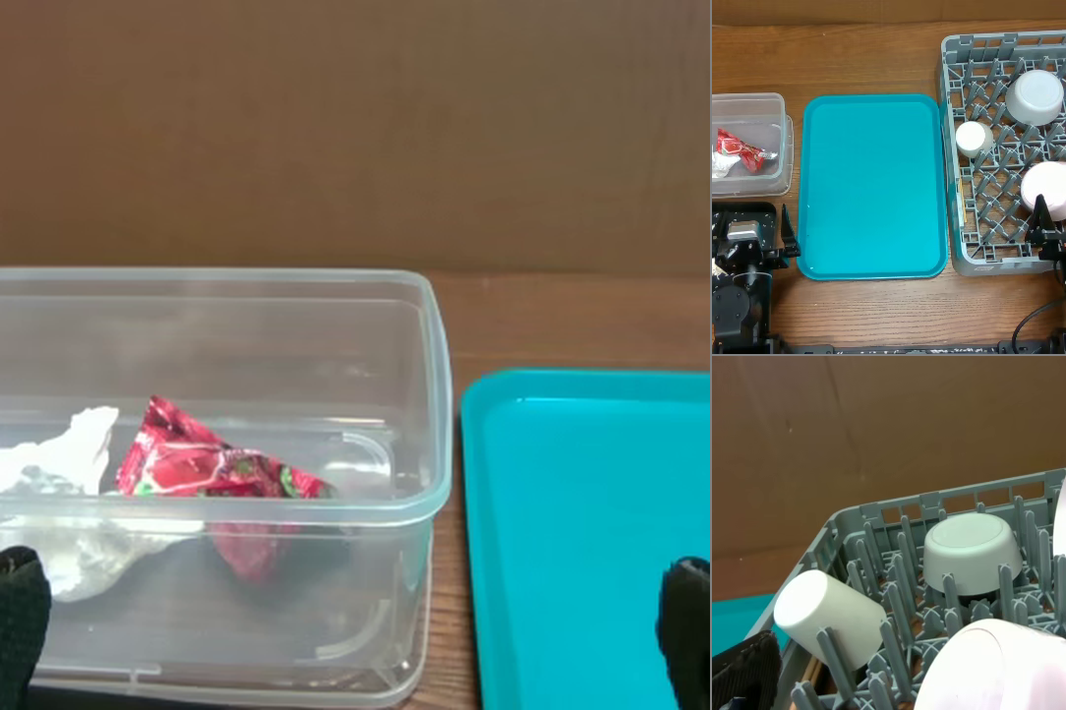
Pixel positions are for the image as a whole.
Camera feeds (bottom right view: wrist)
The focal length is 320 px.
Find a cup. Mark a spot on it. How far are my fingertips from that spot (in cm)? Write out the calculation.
Where the fingertips would meet: pixel (930, 649), depth ≈ 9.5 cm
Cup: pixel (825, 614), depth ≈ 27.2 cm
Ahead = object depth - fingertip depth = 27.2 - 9.5 = 17.7 cm
Right of the fingertips ≈ -9.0 cm
Down from the fingertips ≈ 3.6 cm
Total distance = √(ahead² + right² + down²) = √(17.7² + (-9.0)² + 3.6²) = 20.2 cm
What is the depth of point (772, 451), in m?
0.576
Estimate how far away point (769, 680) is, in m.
0.090
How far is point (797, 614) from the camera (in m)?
0.264
